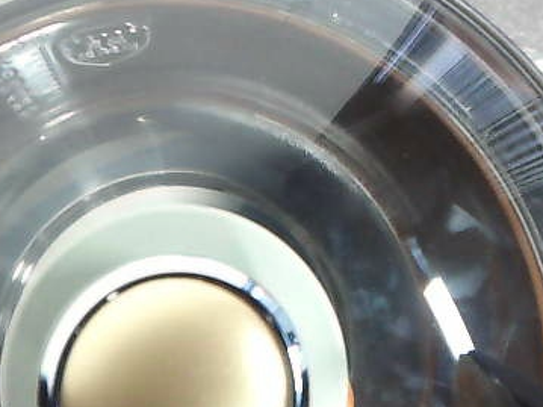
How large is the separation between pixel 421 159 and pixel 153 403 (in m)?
0.132

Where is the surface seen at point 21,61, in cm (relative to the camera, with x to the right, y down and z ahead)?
(-7.1, -4.0, 19.0)

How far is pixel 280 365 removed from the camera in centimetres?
11.6

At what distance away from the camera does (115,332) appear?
11.4 centimetres

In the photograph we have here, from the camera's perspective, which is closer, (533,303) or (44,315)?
(44,315)

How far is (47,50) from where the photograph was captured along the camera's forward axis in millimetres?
191

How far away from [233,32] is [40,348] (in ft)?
0.369

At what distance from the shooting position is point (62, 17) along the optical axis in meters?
0.188

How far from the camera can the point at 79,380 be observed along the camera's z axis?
112 mm

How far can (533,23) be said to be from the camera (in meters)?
0.348

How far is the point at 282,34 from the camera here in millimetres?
203

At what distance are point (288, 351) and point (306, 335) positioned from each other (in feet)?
0.069

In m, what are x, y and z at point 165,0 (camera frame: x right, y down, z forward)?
(-0.030, -0.058, 0.195)

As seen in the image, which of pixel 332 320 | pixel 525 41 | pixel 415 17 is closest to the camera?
pixel 332 320

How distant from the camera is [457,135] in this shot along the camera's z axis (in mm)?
204

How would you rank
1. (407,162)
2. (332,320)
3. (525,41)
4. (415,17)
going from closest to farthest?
(332,320) → (415,17) → (407,162) → (525,41)

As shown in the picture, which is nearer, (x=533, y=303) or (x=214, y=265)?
(x=214, y=265)

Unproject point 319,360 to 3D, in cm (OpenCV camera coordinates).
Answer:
(1.0, 3.1, 13.8)

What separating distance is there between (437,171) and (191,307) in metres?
0.122

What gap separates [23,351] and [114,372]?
1.21 inches

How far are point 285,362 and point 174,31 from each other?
11.8 centimetres

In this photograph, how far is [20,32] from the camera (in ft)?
0.607

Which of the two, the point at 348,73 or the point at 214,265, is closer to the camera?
the point at 214,265
